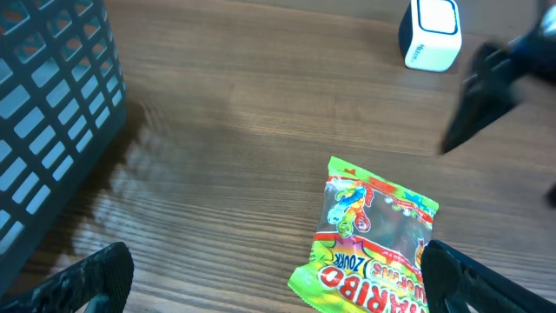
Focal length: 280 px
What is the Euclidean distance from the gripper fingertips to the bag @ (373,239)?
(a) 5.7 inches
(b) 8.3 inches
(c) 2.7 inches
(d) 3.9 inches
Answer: (b) 8.3 inches
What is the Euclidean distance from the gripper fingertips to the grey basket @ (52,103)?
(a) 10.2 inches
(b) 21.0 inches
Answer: (a) 10.2 inches
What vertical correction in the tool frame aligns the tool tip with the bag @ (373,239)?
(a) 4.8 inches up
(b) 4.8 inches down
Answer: (b) 4.8 inches down
